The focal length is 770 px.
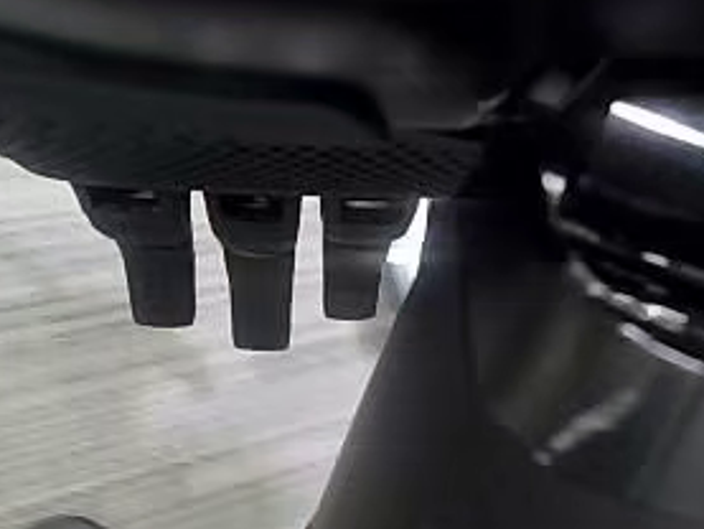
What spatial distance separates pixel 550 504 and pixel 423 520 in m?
0.013

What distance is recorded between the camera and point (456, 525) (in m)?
0.071

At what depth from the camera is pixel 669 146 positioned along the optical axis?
0.213 feet

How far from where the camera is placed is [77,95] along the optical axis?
66 mm

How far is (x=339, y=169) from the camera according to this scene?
78 millimetres

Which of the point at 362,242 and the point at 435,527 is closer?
the point at 435,527

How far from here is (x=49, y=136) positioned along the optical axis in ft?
0.240

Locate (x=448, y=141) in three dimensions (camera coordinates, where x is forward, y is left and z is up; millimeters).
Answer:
(72, -9, 11)

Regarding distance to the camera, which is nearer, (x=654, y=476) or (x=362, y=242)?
(x=654, y=476)

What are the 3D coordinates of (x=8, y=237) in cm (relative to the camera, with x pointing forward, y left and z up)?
(55.0, 24.4, 1.8)

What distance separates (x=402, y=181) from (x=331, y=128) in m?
0.013

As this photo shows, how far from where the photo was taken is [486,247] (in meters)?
0.072

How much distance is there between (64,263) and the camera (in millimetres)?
556

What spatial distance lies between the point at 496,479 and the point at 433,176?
0.030m

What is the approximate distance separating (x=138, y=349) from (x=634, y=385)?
1.714 feet

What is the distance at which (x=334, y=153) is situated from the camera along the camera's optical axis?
0.074m

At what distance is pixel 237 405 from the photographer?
0.560 m

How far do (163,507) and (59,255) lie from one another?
195 mm

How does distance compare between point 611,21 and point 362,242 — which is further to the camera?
point 362,242

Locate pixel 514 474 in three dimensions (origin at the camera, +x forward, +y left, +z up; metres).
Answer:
(0.068, -0.015, -0.019)

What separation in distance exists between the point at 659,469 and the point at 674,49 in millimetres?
34
